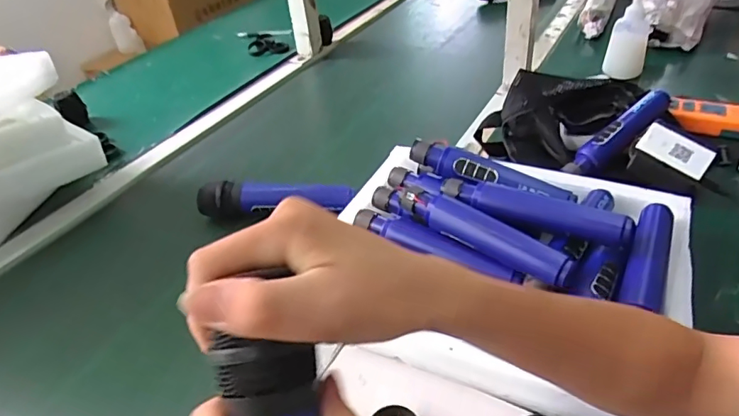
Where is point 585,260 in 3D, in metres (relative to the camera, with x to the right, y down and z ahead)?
(0.214, 0.052, 0.496)

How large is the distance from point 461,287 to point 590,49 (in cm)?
93.7

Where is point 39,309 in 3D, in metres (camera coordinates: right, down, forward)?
(-0.386, 0.118, 0.603)

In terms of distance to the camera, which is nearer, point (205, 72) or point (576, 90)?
point (576, 90)

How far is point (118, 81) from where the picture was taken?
109.0 centimetres

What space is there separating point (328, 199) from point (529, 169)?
255mm

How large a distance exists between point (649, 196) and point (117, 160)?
0.781 meters

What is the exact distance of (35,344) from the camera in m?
0.574

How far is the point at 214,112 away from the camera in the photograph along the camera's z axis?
911 millimetres

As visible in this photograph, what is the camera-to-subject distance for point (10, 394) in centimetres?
52.9

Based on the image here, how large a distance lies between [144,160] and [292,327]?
706 mm

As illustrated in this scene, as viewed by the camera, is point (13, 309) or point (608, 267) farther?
point (13, 309)

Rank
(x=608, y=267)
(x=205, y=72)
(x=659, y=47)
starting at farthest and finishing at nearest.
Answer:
(x=205, y=72), (x=659, y=47), (x=608, y=267)

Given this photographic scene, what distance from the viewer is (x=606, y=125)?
678mm

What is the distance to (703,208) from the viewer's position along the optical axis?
1.924 ft

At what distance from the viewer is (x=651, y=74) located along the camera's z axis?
91.8cm

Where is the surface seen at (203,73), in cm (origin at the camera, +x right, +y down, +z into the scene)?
(-35.0, -28.4, 107.5)

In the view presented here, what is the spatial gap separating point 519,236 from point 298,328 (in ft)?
1.036

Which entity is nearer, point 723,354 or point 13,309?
point 723,354

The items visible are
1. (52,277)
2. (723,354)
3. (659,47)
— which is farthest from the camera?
(659,47)

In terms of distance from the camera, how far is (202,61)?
1116mm

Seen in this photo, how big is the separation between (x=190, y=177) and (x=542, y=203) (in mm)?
537

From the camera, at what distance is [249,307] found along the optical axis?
19.5 centimetres
